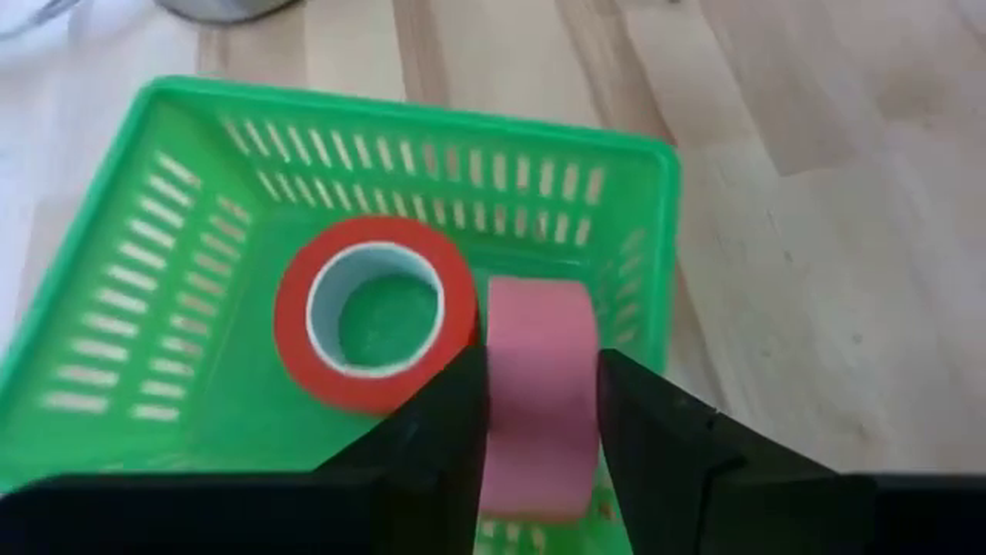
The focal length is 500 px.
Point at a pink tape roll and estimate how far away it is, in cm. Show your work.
Location: (543, 338)
Edge pixels: (538, 518), (546, 281)
Size in pixels = √((546 - 538)² + (518 - 281)²) = 237 px
Actual size ≈ 5.4 cm
Distance = focal length · actual size / size in pixels = 500 · 5.4 / 237 = 11.4 cm
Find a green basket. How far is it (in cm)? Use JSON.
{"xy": [148, 386], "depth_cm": 15.6}
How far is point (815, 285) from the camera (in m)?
0.160
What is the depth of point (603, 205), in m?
0.149
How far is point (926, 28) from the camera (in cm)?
18.4
